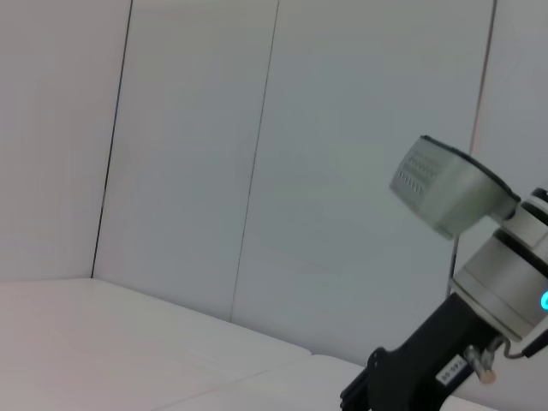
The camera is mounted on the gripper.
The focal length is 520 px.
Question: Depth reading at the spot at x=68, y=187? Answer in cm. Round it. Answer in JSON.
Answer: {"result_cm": 110}

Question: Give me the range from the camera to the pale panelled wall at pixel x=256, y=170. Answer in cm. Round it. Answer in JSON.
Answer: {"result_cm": 99}

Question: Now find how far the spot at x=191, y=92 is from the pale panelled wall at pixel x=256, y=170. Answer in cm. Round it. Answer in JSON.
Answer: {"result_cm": 24}

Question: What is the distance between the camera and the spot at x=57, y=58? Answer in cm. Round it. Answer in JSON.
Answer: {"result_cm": 105}

